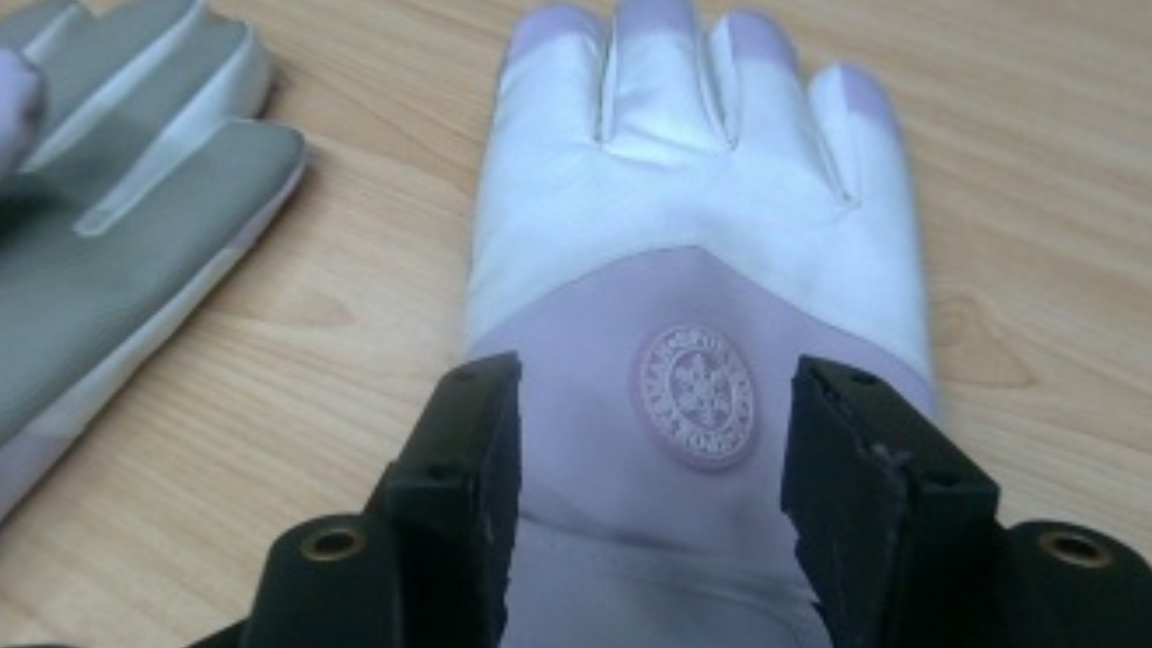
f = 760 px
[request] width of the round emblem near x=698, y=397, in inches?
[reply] about 0.7 inches
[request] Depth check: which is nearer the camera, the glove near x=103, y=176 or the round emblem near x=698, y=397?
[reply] the round emblem
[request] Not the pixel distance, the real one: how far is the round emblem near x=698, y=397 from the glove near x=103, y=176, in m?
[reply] about 0.170 metres
